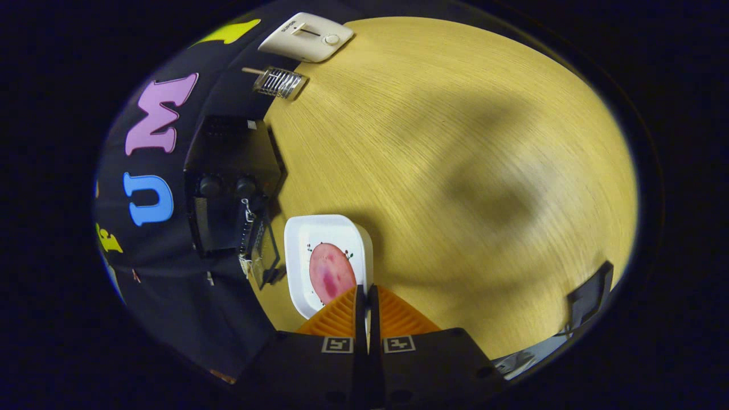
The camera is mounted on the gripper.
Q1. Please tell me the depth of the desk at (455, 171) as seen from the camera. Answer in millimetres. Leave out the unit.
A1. 150

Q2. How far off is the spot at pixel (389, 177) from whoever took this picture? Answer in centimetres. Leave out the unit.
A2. 19.0

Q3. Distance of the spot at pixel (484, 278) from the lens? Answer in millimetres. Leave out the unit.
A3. 129

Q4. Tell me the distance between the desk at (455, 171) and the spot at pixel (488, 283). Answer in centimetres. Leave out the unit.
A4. 12.3

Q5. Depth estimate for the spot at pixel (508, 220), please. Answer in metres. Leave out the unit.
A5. 0.121

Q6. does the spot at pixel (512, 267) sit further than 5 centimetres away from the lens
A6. Yes

